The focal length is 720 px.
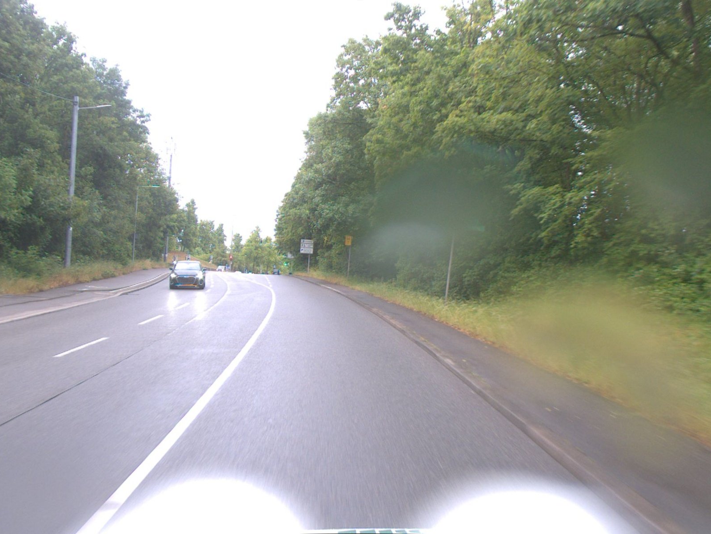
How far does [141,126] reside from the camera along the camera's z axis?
54.0 meters

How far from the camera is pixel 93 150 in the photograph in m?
56.4

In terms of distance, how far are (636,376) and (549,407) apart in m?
1.21

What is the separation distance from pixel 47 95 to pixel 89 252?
11213 mm

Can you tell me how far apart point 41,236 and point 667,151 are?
27.6 metres

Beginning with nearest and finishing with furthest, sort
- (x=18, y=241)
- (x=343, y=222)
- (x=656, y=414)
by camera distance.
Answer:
(x=656, y=414)
(x=18, y=241)
(x=343, y=222)

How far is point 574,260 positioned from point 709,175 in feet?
21.2

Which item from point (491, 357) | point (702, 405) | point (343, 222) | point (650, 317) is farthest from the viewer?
point (343, 222)

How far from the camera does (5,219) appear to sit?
28236 millimetres

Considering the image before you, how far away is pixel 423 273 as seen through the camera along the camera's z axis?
31649 millimetres

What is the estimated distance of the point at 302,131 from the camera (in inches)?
2889

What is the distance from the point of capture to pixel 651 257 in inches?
691

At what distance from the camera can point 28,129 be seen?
35.5m

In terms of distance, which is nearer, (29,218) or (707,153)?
(707,153)

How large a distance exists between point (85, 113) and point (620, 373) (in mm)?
40788

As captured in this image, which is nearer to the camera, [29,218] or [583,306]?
[583,306]

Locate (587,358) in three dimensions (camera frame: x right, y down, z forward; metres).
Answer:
(3.09, 1.16, 9.59)

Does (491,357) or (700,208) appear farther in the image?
(700,208)

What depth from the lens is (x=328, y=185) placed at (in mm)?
50179

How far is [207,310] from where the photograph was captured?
2248 cm

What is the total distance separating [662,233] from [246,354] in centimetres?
1090

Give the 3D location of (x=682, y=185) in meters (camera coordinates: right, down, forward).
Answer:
(6.75, -1.60, 14.77)

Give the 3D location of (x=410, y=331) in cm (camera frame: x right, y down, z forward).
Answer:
(120, 134, 1560)
